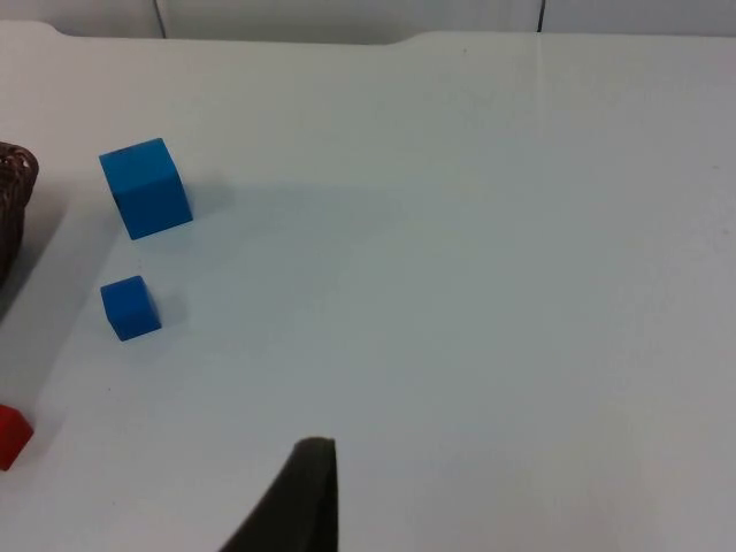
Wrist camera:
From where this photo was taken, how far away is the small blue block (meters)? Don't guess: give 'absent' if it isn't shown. 0.469 m
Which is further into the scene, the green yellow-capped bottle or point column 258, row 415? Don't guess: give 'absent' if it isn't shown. absent
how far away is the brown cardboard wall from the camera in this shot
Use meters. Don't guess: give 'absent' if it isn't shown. absent
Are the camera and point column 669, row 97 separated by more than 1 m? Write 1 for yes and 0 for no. 0
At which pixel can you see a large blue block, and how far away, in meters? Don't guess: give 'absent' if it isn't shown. column 145, row 188, 0.513 m
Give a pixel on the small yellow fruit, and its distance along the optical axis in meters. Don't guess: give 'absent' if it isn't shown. absent
